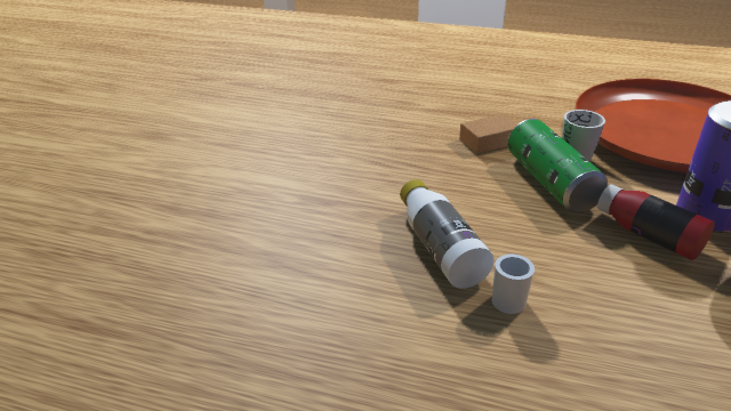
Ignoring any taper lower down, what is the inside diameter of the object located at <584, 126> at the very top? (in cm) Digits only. 4
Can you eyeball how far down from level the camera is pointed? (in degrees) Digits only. 35
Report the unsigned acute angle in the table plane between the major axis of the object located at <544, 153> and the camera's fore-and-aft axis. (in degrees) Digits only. 16
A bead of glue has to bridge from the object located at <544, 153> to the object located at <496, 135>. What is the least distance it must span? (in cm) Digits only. 2
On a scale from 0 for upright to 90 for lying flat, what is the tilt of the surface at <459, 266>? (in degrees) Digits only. 1
